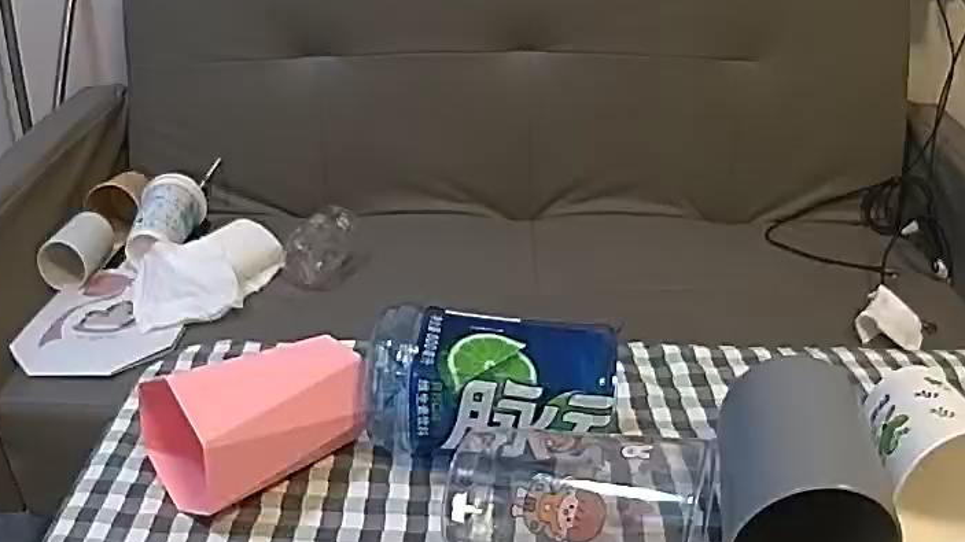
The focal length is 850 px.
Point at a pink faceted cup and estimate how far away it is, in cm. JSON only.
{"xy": [257, 419], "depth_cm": 34.2}
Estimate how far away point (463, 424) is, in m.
0.357
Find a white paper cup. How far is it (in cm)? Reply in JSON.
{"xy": [950, 480], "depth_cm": 30.0}
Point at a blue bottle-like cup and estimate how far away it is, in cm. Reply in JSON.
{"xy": [497, 376], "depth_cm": 34.9}
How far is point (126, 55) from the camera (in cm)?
112.3
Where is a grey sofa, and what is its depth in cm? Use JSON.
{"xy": [511, 109], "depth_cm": 109.7}
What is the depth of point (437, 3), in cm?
106.3
